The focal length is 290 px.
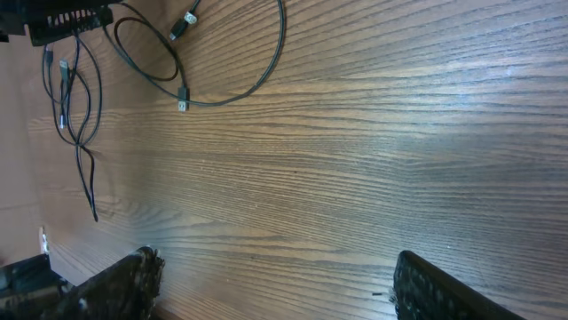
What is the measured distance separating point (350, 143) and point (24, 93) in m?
0.889

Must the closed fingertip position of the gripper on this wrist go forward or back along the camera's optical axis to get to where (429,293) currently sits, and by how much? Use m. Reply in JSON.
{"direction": "back", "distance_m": 0.021}

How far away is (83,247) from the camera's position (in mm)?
656

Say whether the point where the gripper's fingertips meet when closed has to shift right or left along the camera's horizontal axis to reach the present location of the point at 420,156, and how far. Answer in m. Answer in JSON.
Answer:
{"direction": "right", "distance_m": 0.111}

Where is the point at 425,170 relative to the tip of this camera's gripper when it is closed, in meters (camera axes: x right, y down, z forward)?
(0.115, -0.026, 0.134)

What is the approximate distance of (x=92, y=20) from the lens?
0.298m

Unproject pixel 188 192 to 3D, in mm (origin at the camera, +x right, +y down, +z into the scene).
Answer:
(-131, 47, 406)

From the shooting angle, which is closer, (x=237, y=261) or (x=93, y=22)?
(x=93, y=22)

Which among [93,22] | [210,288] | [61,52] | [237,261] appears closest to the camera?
[93,22]

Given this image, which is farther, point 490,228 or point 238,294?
point 238,294

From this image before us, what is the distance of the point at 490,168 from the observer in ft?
0.669

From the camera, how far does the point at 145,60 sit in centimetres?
42.1

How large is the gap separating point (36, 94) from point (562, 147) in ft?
3.080

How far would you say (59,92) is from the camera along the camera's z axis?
24.35 inches

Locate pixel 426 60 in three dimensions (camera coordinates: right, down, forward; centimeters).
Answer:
(11.0, -7.4, 21.8)

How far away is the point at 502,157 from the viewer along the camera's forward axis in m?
0.199

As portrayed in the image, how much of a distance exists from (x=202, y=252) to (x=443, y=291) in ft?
1.261

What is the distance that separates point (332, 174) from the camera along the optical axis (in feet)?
0.904

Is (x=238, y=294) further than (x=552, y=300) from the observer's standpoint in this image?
Yes

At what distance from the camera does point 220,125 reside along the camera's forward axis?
1.156 ft

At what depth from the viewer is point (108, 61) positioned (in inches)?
18.99

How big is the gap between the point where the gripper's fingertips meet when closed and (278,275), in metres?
0.258

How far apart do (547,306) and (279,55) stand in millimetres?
292

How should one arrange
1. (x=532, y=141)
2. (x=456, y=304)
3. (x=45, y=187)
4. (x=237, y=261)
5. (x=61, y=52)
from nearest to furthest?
(x=456, y=304) → (x=532, y=141) → (x=237, y=261) → (x=61, y=52) → (x=45, y=187)

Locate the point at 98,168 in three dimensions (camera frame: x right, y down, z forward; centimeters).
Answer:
(-35.8, 1.9, 55.9)

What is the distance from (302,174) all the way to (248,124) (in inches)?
3.38

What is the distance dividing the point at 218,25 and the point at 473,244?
1.081 ft
